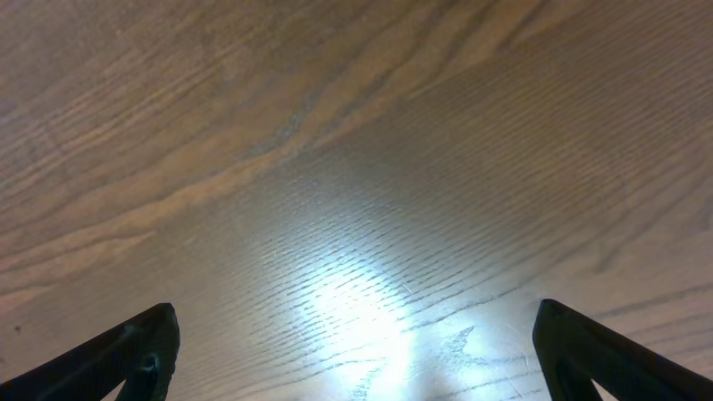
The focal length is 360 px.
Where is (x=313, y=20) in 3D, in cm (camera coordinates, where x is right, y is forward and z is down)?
(-2.6, 24.0, -11.9)

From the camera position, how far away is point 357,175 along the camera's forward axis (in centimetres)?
26.2

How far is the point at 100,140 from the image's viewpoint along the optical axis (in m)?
0.267

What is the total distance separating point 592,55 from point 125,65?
31.8cm

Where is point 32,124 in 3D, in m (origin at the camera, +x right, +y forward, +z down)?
(-0.238, 0.266, -0.056)

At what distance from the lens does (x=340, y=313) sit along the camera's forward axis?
28.8 centimetres

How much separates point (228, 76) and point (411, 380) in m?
0.276

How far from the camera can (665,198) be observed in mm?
254

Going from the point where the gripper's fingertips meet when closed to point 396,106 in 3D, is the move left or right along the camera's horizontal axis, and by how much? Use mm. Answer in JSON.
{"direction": "right", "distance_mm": 30}

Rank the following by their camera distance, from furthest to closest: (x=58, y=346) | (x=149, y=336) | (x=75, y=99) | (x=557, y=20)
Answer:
(x=58, y=346)
(x=75, y=99)
(x=557, y=20)
(x=149, y=336)

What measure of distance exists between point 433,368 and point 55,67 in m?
0.366

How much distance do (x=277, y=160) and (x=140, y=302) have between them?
0.169m

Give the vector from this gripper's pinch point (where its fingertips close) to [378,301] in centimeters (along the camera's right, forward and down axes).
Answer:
(2.0, 19.0, 4.6)

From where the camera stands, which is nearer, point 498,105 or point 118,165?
point 498,105

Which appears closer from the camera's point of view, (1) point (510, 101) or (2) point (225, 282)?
(1) point (510, 101)

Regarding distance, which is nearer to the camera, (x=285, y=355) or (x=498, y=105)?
(x=498, y=105)

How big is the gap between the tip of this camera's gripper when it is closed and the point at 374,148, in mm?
178

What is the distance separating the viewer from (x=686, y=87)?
23.6cm

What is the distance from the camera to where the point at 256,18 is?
0.242 metres

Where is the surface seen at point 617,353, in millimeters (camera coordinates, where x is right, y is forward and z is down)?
(49, 67, 29)

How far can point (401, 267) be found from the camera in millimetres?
277

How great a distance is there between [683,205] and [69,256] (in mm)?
468

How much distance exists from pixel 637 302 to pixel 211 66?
0.360 meters

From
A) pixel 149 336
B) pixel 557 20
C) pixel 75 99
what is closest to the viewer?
pixel 149 336

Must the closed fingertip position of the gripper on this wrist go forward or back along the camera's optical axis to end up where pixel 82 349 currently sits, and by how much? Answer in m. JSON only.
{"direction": "back", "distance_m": 0.027}

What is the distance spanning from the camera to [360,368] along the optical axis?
0.981 ft

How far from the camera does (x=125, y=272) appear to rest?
0.291 m
